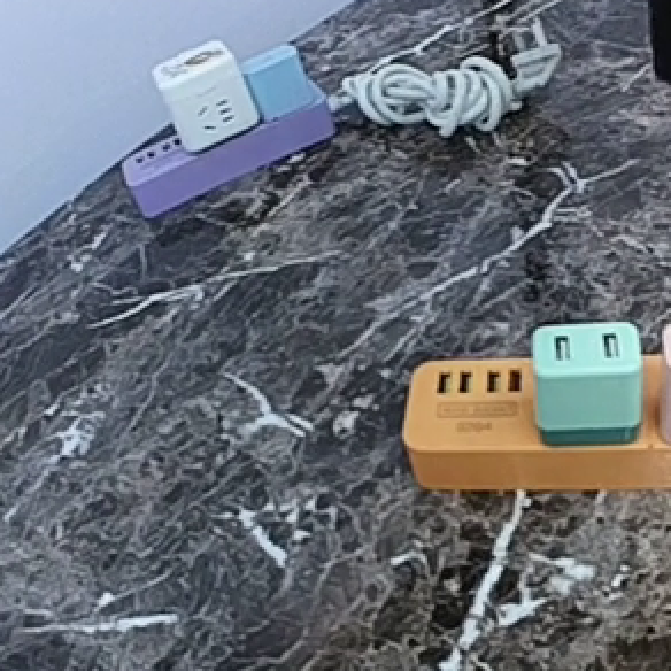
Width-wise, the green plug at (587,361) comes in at 1.5 in.
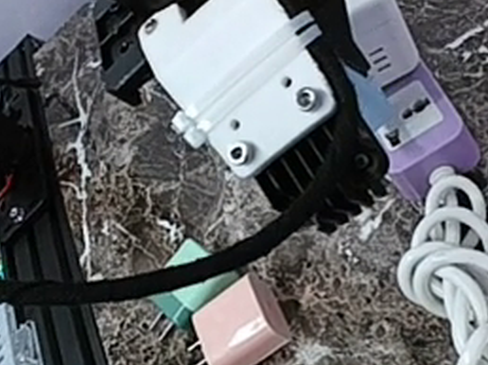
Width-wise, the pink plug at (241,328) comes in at 1.9 in.
